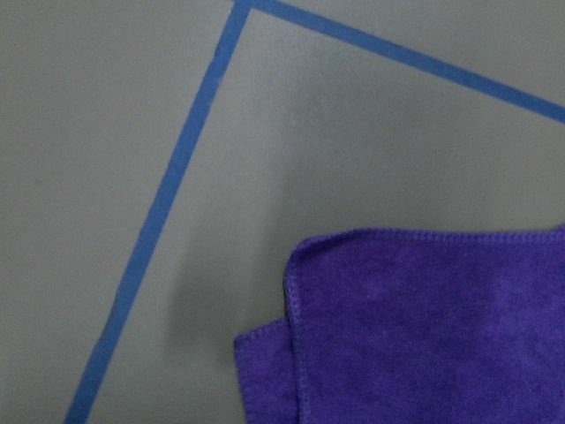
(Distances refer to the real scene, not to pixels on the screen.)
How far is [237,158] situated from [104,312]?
10.4 centimetres

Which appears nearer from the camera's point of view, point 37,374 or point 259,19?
point 37,374

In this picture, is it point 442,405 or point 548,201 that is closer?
point 442,405

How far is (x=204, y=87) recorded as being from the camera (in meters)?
0.224

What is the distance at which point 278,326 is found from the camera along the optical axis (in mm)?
210

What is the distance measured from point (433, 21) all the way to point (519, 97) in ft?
0.224

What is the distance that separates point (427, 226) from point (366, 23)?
12.3cm

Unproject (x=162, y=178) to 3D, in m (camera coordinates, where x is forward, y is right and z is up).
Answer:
(0.216, -0.064, 0.017)

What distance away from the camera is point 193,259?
21.2 cm

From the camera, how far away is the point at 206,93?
224 millimetres

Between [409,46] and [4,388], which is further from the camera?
[409,46]

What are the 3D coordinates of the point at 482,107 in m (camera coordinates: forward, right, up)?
(0.238, 0.116, 0.060)

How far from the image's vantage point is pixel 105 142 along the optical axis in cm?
21.6

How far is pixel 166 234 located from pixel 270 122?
0.083 meters

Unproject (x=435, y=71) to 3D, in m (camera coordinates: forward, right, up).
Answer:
(0.238, 0.089, 0.081)

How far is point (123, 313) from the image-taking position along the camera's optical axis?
20.5cm

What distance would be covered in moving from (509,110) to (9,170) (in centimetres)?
27.8

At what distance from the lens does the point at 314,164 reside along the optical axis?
0.225m

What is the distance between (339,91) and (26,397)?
22.5 cm

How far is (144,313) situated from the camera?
8.12 inches

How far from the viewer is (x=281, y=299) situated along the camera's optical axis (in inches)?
8.44
